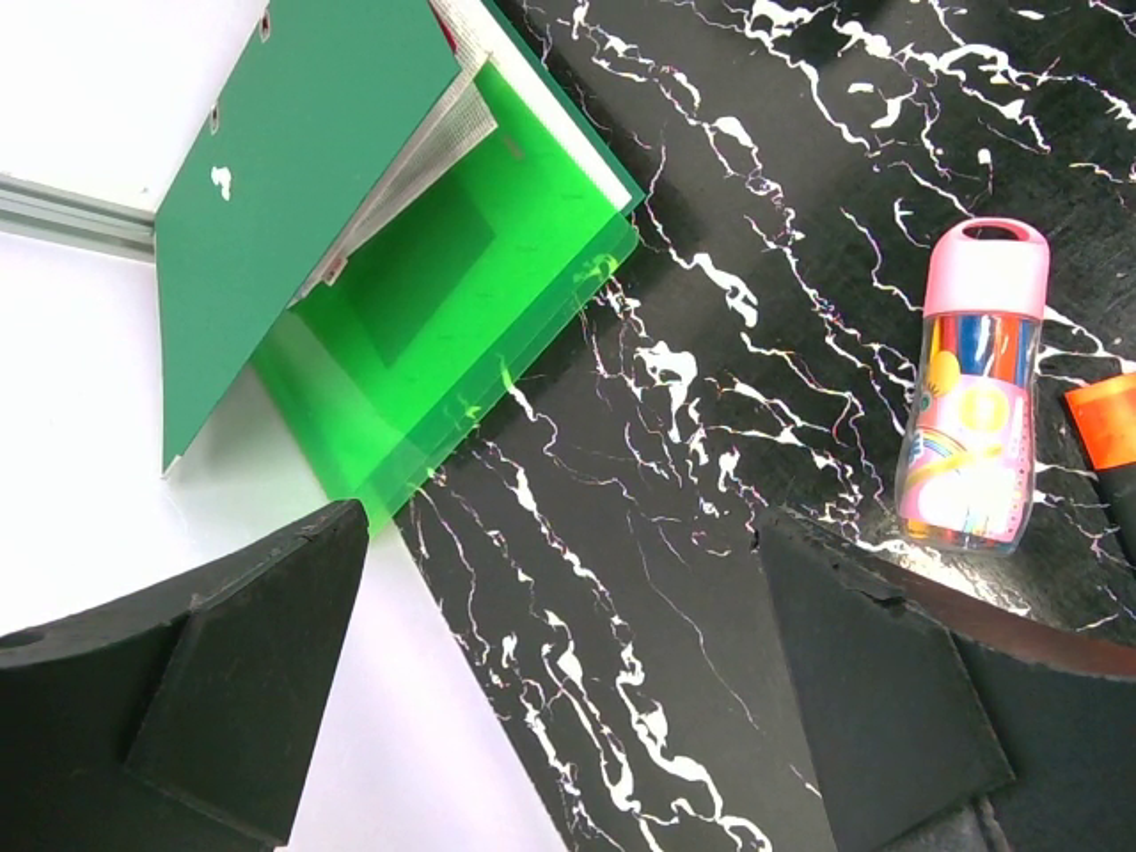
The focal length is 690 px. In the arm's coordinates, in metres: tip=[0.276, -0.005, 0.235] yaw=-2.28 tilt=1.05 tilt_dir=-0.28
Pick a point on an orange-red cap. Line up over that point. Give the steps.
Orange-red cap: pixel (1103, 407)
Where the gripper would land: (834, 493)
Offset right in the picture ≈ 0.104 m
Offset up in the picture ≈ 0.037 m
Picture right, in the arm's axes = (cos(yaw), sin(yaw)) = (cos(-2.28), sin(-2.28)) = (-0.651, -0.759)
Picture up, in the arm's axes = (-sin(yaw), cos(yaw)) = (0.759, -0.651)
Move = offset right · picture right + offset up · picture up = 0.104 · (-0.651, -0.759) + 0.037 · (0.759, -0.651) = (-0.040, -0.103) m
Target = tip + move = (0.276, -0.005) + (-0.040, -0.103) = (0.236, -0.108) m
Length of the move = √((-0.040)² + (-0.103)²) = 0.110 m
Lined up to begin with (within 0.02 m)? 0.110 ≥ 0.02, so no
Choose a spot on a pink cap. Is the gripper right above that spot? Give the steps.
Pink cap: pixel (980, 276)
Where the gripper would land: (834, 493)
Offset right in the picture ≈ 0.066 m
Offset up in the picture ≈ 0.088 m
Picture right, in the arm's axes = (cos(yaw), sin(yaw)) = (cos(-2.28), sin(-2.28)) = (-0.651, -0.759)
Picture up, in the arm's axes = (-sin(yaw), cos(yaw)) = (0.759, -0.651)
Move = offset right · picture right + offset up · picture up = 0.066 · (-0.651, -0.759) + 0.088 · (0.759, -0.651) = (0.024, -0.107) m
Target = tip + move = (0.276, -0.005) + (0.024, -0.107) = (0.300, -0.112) m
Length of the move = √(0.024² + (-0.107)²) = 0.110 m
Lined up (within 0.02 m)? 0.110 ≥ 0.02, so no
